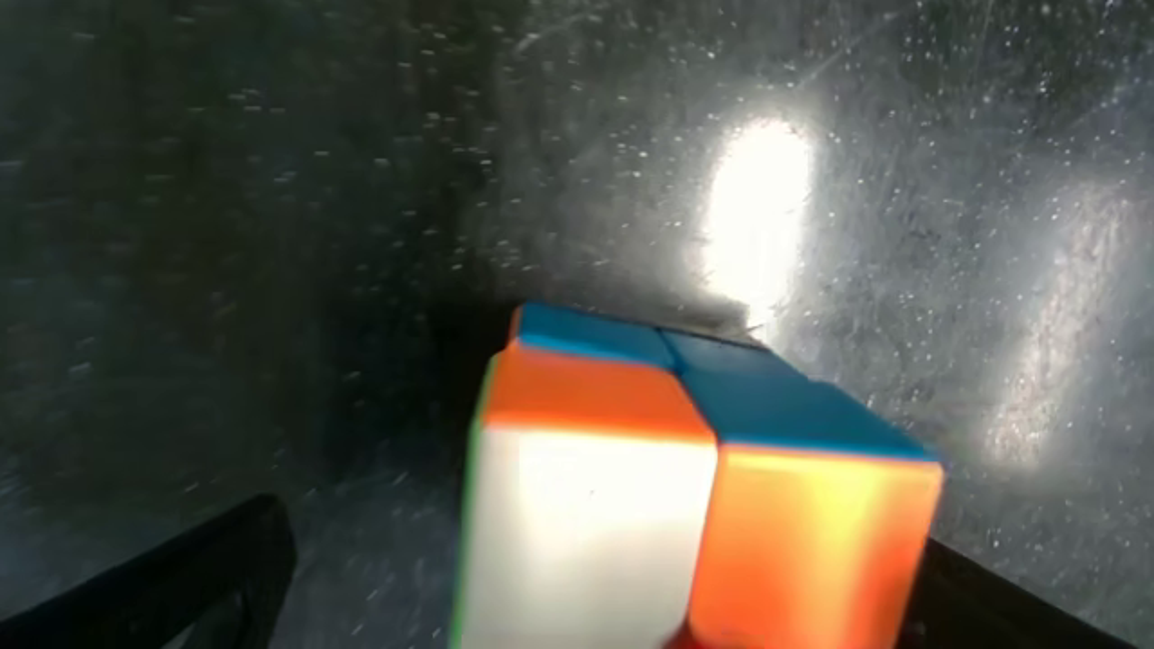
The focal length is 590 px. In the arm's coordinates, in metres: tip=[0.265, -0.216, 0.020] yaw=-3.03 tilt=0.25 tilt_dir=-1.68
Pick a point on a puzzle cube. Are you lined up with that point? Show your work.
Puzzle cube: at (704, 487)
Going straight down, the gripper lands at: (575, 511)
Offset right in the image: about 0.012 m
Offset up in the image: about 0.021 m
Image right, in the arm's axes = (cos(yaw), sin(yaw)) = (cos(-3.03), sin(-3.03)) = (-0.994, -0.111)
Image up, in the arm's axes = (-sin(yaw), cos(yaw)) = (0.111, -0.994)
Move = offset right * image right + offset up * image up = 0.012 * (-0.994, -0.111) + 0.021 * (0.111, -0.994) = (-0.010, -0.022) m
New position = tip + move = (0.265, -0.216) + (-0.010, -0.022) = (0.255, -0.238) m
Distance to move = sqrt((-0.010)^2 + (-0.022)^2) = 0.024 m
Lined up (within 0.02 m)? 0.024 >= 0.02, so no
